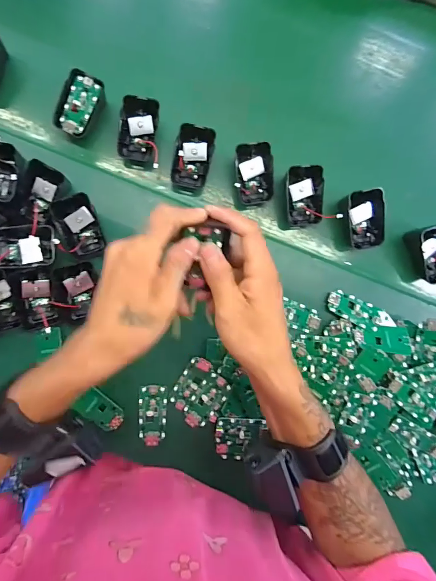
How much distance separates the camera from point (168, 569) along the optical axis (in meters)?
0.26

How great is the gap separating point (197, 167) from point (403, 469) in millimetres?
432

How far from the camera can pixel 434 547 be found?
485 mm

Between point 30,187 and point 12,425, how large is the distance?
9.74 inches

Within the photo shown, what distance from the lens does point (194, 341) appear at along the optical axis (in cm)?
40.3

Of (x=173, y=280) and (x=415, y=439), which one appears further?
(x=415, y=439)

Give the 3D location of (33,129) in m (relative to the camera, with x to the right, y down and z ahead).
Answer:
(-0.226, -0.199, 0.386)

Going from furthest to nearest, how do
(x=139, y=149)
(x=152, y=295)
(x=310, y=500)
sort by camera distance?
(x=139, y=149)
(x=310, y=500)
(x=152, y=295)

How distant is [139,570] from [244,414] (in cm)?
18.2

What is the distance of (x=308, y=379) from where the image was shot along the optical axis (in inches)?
16.19

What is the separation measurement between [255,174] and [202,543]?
36.2 centimetres

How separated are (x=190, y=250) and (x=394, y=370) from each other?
0.942 feet

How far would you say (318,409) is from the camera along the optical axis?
30.2 cm

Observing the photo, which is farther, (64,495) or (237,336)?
(64,495)

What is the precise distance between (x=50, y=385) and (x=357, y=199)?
37.5 centimetres

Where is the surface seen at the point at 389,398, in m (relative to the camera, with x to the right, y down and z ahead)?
(0.191, 0.118, 0.410)

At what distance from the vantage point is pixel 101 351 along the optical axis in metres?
0.25

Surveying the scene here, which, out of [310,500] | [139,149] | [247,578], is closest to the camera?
[247,578]

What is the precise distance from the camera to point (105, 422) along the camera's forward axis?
396 millimetres

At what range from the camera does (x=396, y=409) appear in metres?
0.41

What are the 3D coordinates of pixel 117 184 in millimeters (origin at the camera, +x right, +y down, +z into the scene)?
(-125, -133, 404)

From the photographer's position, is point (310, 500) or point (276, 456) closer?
point (276, 456)

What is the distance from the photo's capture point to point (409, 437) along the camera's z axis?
0.43m
